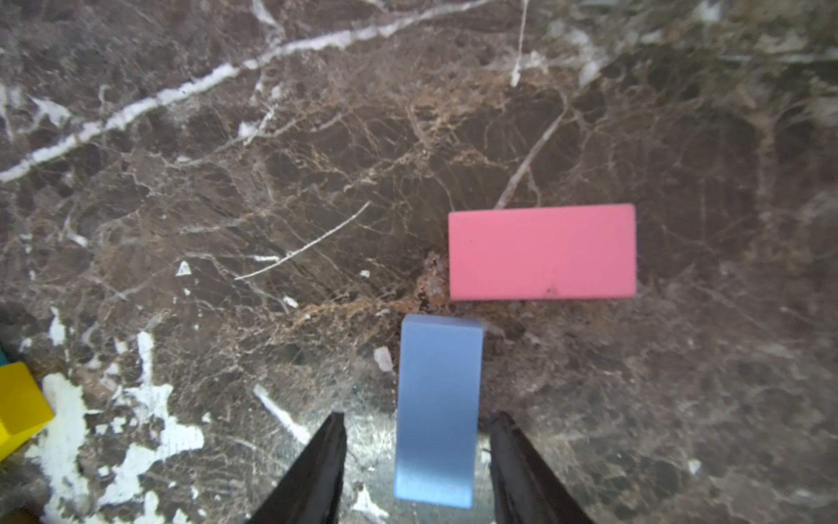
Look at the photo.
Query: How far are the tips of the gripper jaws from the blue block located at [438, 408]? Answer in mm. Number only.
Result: 11
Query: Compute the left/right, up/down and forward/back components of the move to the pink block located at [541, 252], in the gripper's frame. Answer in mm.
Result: right: 42; up: 46; forward: 28
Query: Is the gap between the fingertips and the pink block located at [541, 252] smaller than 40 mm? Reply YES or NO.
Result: NO.
